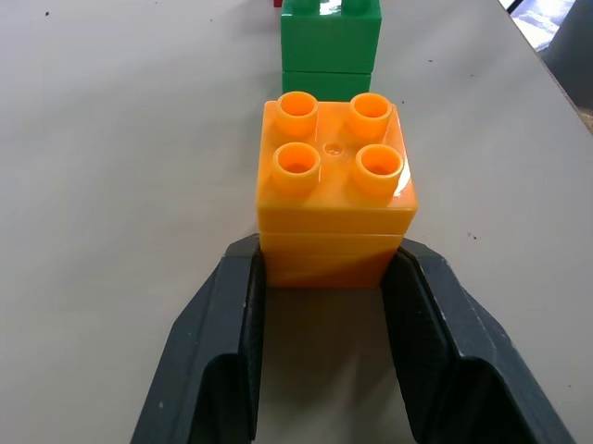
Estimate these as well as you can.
Estimate how far the surface at <485, 123> lies from the surface at <526, 298> in the physical scene.

73 millimetres

How far are the surface at <174, 267> and the surface at <501, 378> from each other?

85 millimetres

closer to camera: the surface at <526, 298> or the surface at <436, 67>?

the surface at <526, 298>

